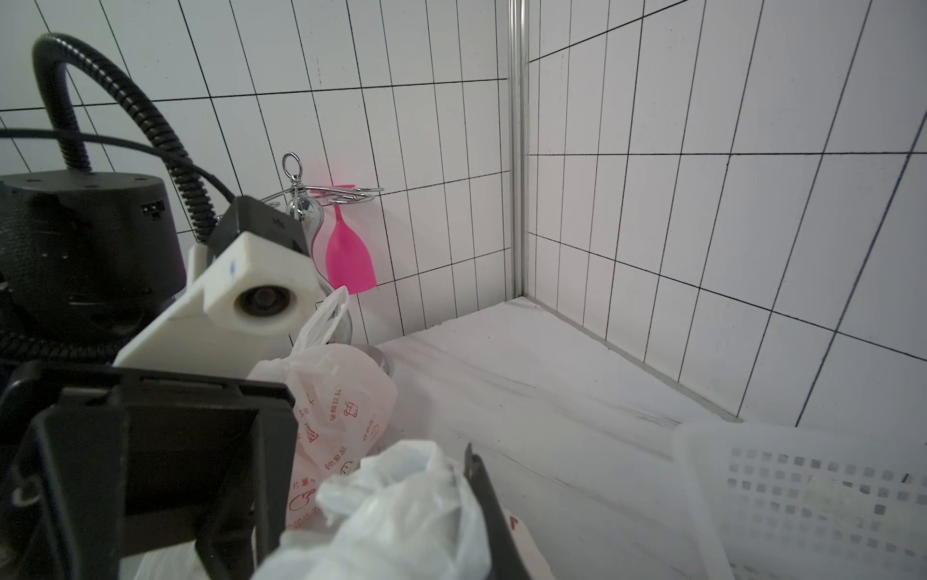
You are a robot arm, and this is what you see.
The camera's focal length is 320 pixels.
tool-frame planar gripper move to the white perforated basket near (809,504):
295 millimetres right and 179 millimetres down
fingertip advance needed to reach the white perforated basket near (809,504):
105 millimetres
